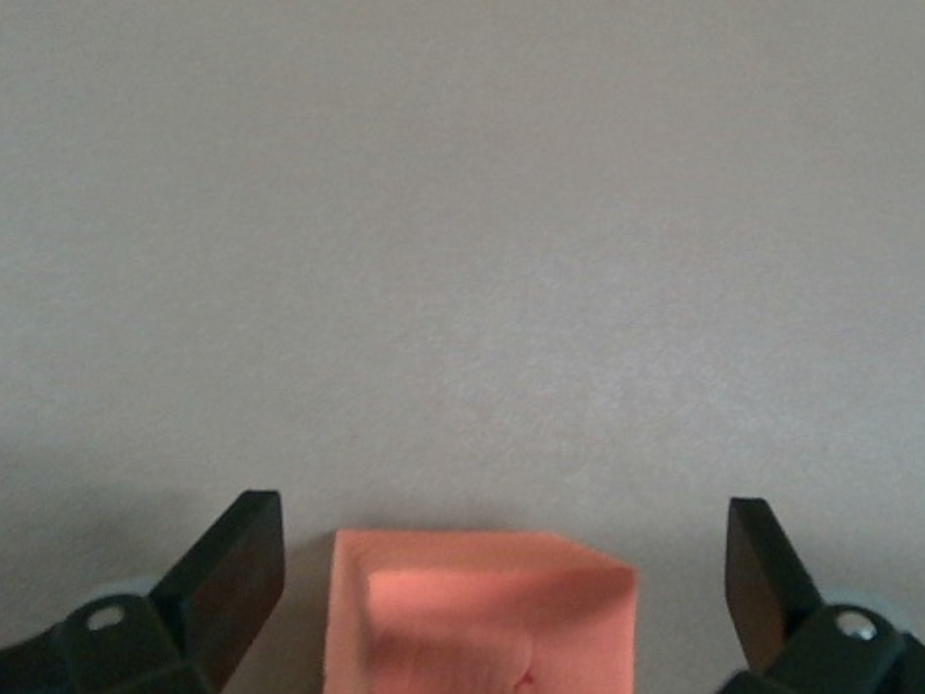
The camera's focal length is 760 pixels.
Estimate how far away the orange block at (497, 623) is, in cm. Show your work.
Actual size ≈ 6.5 cm
Edge pixels: (329, 623), (634, 623)
Size in pixels = 634 - 329 = 305 px
Depth = focal length × actual size / size in pixels = 760 × 6.5 / 305 = 16.2 cm
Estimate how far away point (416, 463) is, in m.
0.199
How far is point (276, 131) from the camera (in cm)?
20.5
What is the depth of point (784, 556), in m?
0.126
